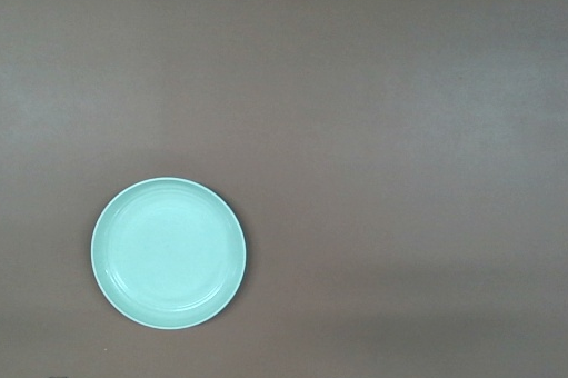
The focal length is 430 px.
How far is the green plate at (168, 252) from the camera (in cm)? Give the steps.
Actual span ≈ 19.9 cm
Opposite edges: (91, 253), (246, 253)
Span in pixels = 246 − 91 = 155 px
Distance from the camera = focal length × actual span ÷ span in pixels = 430 × 19.9 ÷ 155 = 55.2 cm
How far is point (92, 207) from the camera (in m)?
0.570
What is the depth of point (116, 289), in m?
0.569
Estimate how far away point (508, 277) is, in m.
0.572
